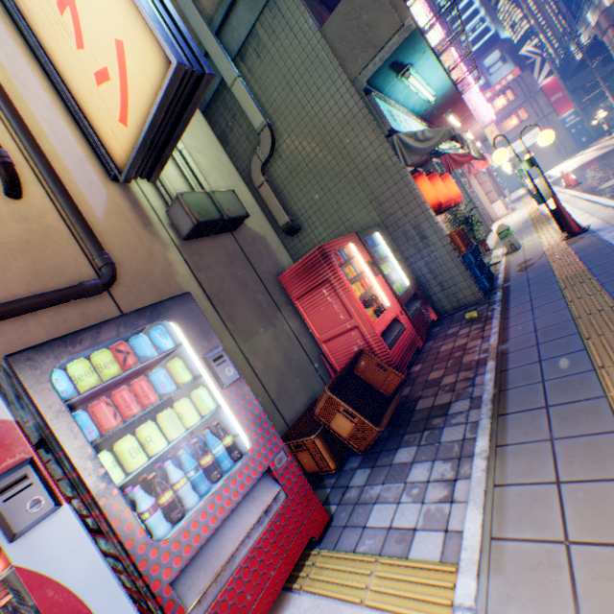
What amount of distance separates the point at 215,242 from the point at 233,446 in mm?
2660

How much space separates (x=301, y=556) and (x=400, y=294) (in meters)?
4.10

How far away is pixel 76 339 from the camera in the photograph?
1.72 m

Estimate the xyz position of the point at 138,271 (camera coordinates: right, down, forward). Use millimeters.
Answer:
(-1721, -368, 3139)

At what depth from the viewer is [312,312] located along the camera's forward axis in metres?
4.39

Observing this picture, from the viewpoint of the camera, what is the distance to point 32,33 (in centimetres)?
307

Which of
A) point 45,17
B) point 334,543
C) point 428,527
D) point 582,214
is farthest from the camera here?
point 582,214

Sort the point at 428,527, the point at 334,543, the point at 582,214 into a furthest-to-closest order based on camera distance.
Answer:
the point at 582,214 > the point at 334,543 > the point at 428,527

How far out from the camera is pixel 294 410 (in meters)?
3.76

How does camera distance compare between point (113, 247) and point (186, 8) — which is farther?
point (186, 8)

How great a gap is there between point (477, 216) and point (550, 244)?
7.27 m

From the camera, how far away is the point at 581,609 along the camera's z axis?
1.15 meters

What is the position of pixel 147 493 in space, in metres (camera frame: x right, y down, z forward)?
(-0.94, 1.10, 1.82)

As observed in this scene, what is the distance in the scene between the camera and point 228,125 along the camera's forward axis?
6.85 m

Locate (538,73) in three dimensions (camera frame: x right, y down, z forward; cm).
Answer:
(2828, -2851, 3747)

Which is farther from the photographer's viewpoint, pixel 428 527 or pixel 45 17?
pixel 45 17

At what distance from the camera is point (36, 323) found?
239cm

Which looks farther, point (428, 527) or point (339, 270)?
point (339, 270)

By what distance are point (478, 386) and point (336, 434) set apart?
145 cm

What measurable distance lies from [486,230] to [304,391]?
39.8ft

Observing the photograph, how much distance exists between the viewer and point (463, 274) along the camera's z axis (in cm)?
534

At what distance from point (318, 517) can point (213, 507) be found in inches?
34.2

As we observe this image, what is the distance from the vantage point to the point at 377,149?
5.40 m
